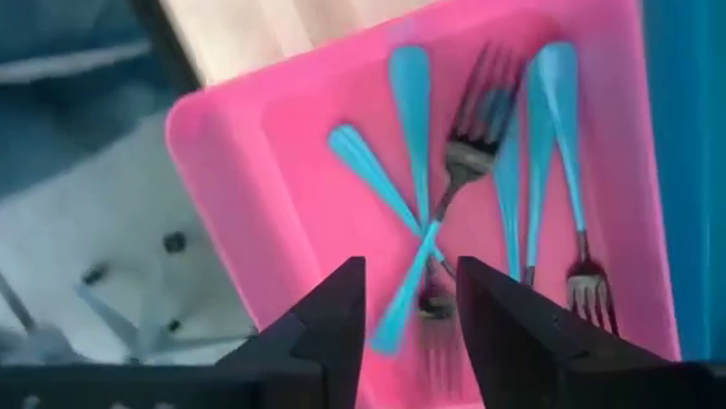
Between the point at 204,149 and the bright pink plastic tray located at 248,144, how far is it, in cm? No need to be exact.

approximately 4 centimetres

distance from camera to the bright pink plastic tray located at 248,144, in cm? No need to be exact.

approximately 25 centimetres

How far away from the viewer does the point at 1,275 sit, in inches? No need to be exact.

approximately 60 inches

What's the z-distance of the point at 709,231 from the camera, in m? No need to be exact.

approximately 0.20 metres

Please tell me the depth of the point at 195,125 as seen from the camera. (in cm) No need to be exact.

approximately 20 centimetres

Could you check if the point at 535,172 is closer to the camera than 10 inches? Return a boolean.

true

